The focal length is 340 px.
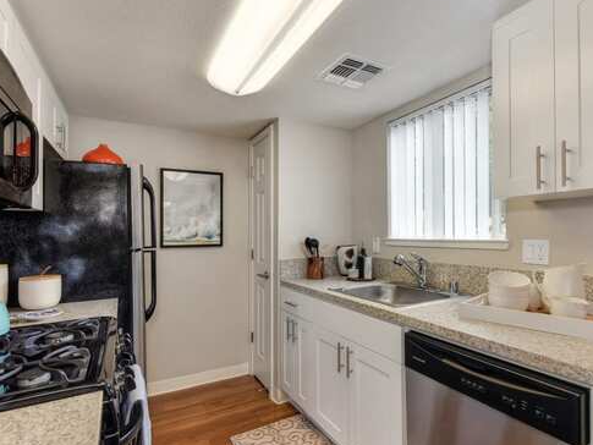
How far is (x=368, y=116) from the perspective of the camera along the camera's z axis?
2593 millimetres

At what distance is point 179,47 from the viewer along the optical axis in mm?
1697

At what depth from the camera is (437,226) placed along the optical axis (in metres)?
2.14

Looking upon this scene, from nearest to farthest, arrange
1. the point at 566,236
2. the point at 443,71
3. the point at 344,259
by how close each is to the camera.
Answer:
the point at 566,236 → the point at 443,71 → the point at 344,259

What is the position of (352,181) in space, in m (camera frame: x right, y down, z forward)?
(0.49, -0.34, 2.91)

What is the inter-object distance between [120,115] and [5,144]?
5.54ft

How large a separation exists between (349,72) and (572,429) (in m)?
1.78

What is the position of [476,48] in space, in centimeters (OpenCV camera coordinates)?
(87, -84, 163)

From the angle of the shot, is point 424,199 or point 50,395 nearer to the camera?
point 50,395

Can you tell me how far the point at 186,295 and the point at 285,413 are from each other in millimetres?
1239

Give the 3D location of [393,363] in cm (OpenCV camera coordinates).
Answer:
(43, 63, 148)

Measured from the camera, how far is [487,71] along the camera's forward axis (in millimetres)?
1772

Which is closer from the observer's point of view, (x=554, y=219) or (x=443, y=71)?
(x=554, y=219)

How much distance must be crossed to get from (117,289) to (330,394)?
1.40 meters

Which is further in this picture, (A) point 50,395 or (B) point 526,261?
(B) point 526,261

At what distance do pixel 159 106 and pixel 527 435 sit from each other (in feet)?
8.58

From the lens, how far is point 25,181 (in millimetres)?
1175

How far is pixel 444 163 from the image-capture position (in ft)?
6.87

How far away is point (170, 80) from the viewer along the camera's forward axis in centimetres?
205

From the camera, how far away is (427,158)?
7.26ft

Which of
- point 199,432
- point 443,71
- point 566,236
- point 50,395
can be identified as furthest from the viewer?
point 199,432

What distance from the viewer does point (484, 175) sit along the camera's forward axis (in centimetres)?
183

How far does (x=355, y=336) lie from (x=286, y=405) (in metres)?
1.16
